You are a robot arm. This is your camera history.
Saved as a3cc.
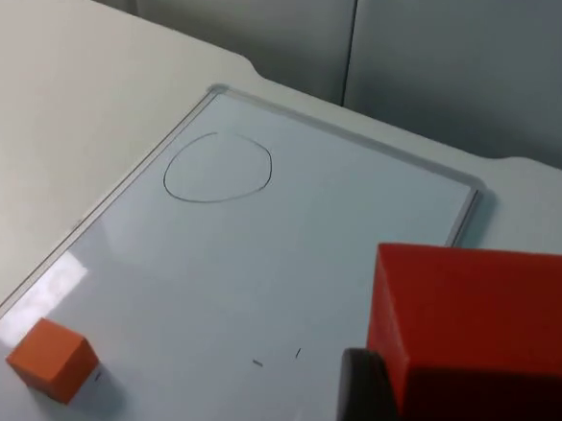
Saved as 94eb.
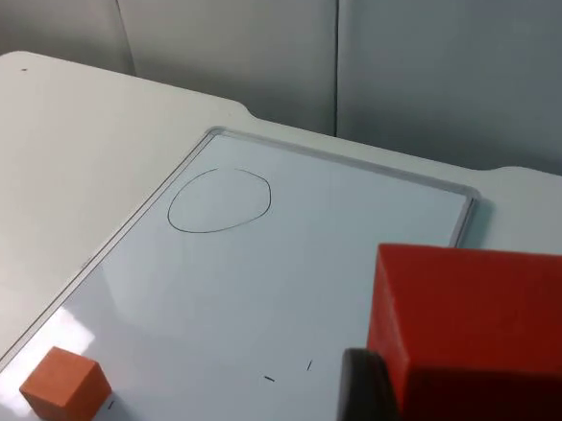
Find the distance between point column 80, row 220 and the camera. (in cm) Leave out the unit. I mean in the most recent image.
74.6
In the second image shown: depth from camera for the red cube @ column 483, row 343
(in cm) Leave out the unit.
9.3
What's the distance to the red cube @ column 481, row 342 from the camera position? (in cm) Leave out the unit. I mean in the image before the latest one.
9.4
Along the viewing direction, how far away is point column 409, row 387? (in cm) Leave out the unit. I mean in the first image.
9.0
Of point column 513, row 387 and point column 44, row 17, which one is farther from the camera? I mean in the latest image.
point column 44, row 17
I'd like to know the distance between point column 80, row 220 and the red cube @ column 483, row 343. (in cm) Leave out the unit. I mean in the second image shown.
71.3
